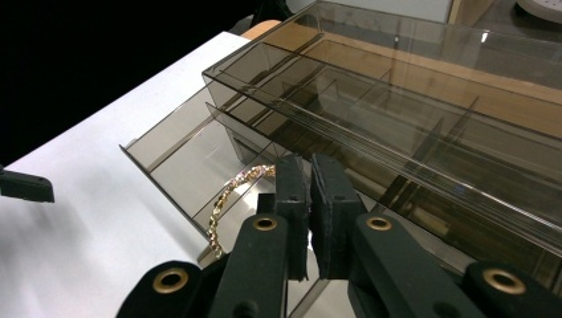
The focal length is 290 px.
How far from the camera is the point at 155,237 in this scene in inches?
9.96

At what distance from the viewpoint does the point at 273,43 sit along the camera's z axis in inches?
9.21

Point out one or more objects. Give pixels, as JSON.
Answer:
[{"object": "bracelet", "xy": [228, 199]}]

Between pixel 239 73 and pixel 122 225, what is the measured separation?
0.179 meters

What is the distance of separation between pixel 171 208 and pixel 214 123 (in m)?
0.096

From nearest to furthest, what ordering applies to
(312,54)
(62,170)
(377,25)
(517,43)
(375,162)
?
(375,162) → (517,43) → (377,25) → (312,54) → (62,170)

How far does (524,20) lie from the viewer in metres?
1.336

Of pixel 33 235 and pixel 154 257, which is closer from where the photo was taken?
pixel 154 257

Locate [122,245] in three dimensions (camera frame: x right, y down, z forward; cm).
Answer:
(-14.0, 7.7, 25.3)

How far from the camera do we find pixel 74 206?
0.967 ft

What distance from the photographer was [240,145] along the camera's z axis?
0.838 ft

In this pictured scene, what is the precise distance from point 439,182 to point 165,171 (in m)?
0.180

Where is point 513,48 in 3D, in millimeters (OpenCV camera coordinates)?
(148, -70, 182)

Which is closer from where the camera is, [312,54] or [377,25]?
[377,25]

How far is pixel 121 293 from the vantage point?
0.225 m

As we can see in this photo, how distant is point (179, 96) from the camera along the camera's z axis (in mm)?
393

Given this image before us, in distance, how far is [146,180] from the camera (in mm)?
300
